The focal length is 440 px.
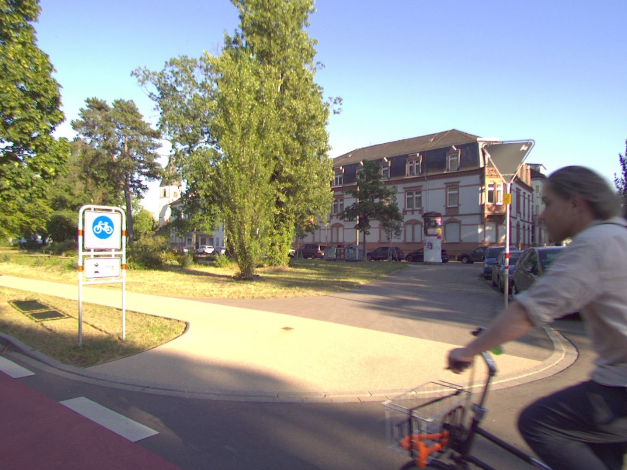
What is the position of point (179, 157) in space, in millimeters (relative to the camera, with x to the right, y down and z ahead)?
(-12666, -7094, 40593)

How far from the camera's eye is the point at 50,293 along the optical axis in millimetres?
12623

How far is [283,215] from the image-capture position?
22029 mm

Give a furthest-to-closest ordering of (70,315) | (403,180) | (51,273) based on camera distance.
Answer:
(403,180)
(51,273)
(70,315)

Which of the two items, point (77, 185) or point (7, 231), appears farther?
point (77, 185)

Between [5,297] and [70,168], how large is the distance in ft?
13.1

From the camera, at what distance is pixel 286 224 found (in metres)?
22.0

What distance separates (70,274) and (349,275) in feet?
42.4

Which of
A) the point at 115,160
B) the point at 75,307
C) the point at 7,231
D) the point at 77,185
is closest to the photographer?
the point at 75,307

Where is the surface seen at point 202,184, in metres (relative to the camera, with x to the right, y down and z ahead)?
(-10.21, -4.51, 39.33)

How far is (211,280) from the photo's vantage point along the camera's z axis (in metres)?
15.6

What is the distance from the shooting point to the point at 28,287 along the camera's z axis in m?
14.6

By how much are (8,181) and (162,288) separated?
5.23 m

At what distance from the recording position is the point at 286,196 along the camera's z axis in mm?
21870

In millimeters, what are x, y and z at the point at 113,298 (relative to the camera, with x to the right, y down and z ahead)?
(-5367, 1667, 11353)

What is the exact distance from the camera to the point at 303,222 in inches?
921

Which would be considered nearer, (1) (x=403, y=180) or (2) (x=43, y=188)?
(2) (x=43, y=188)

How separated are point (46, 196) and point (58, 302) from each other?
3.48m

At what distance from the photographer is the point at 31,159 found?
39.0ft

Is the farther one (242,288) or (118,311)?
(242,288)

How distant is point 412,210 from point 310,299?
4229cm

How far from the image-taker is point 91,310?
9769mm

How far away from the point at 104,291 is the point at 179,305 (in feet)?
15.0
